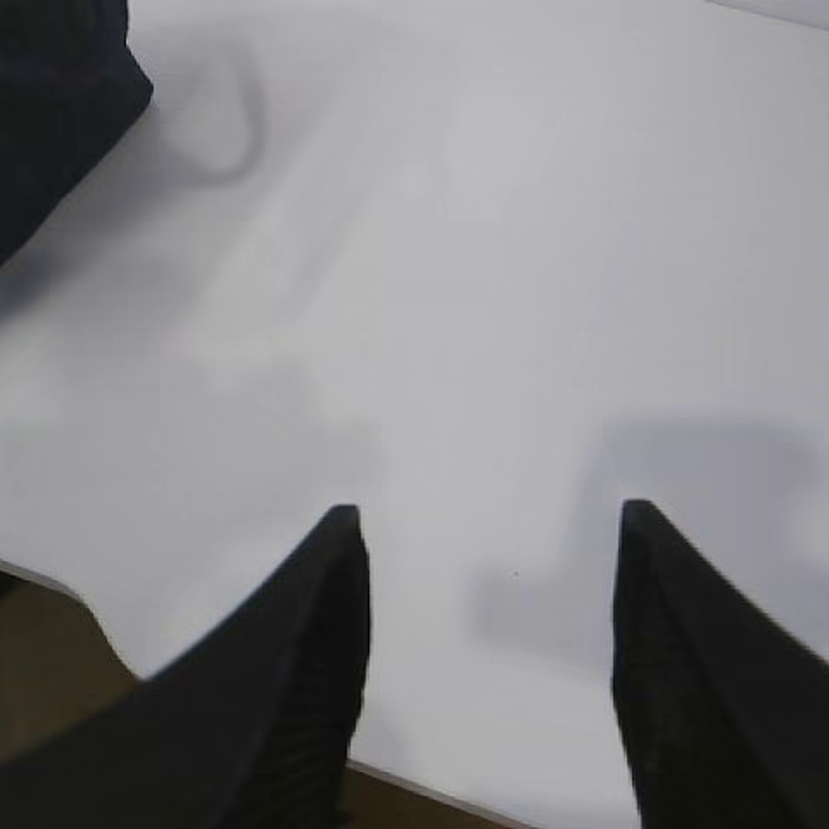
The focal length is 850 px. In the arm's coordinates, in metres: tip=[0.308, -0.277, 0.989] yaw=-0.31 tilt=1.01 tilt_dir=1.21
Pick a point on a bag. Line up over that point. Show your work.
Bag: at (45, 87)
Going straight down, the gripper lands at: (434, 794)
Gap right in the picture ≈ -0.163 m
Gap up in the picture ≈ 0.245 m
Picture right, in the arm's axes = (cos(yaw), sin(yaw)) = (cos(-0.31), sin(-0.31)) = (0.952, -0.305)
Picture up, in the arm's axes = (-sin(yaw), cos(yaw)) = (0.305, 0.952)
Move = gap right × picture right + gap up × picture up = -0.163 × (0.952, -0.305) + 0.245 × (0.305, 0.952) = (-0.080, 0.283) m
New position = tip + move = (0.308, -0.277) + (-0.080, 0.283) = (0.228, 0.006) m
Length of the move = √((-0.080)² + 0.283²) = 0.294 m
Lined up before the move (within 0.02 m)? 0.294 ≥ 0.02, so no
